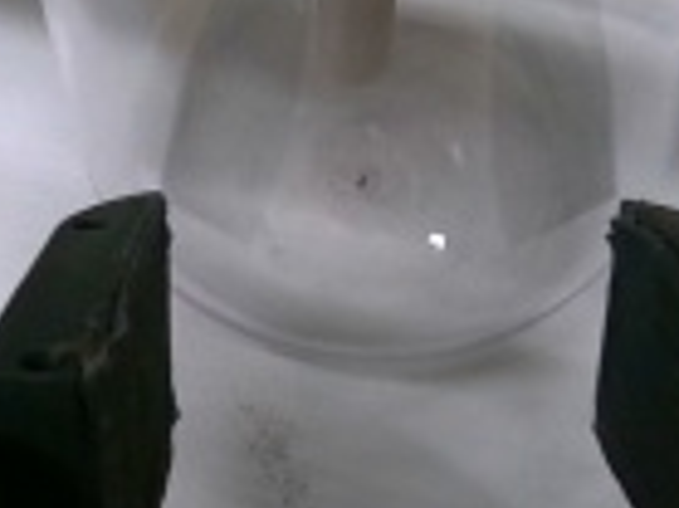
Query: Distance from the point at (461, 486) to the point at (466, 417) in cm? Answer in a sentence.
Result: In the real scene, the point at (466, 417) and the point at (461, 486) are separated by 0.9 centimeters, point to point.
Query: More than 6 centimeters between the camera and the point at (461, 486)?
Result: yes
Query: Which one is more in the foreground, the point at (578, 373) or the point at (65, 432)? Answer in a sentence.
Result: Looking at the point at (578, 373) and the point at (65, 432), the camera sits closer to the point at (65, 432).
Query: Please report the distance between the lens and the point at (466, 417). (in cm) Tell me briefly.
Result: The point at (466, 417) is at a depth of 12.6 centimeters.
